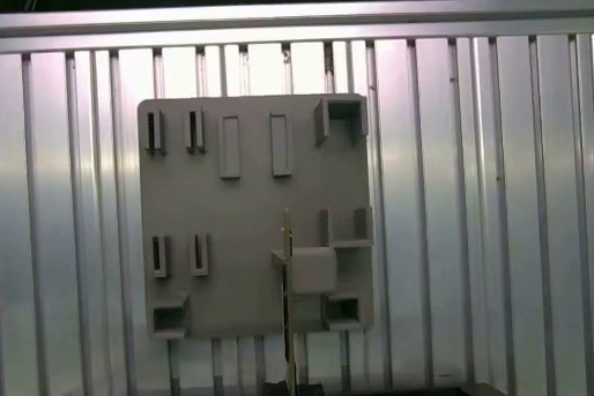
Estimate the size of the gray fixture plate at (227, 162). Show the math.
Physical size ≈ 21.5 cm
Edges: (252, 97), (261, 332)
Apparent size = √((261 - 252)² + (332 - 97)²) = 235 px
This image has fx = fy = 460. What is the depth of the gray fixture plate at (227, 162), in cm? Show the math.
Depth = focal length × physical size / apparent size = 460 × 21.5 / 235 = 42.1 cm
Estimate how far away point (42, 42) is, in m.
0.415
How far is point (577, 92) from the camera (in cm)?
43.7
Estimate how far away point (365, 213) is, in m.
0.386
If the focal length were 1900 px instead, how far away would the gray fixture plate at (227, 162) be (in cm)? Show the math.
Depth = focal length × physical size / apparent size = 1900 × 21.5 / 235 = 173.8 cm
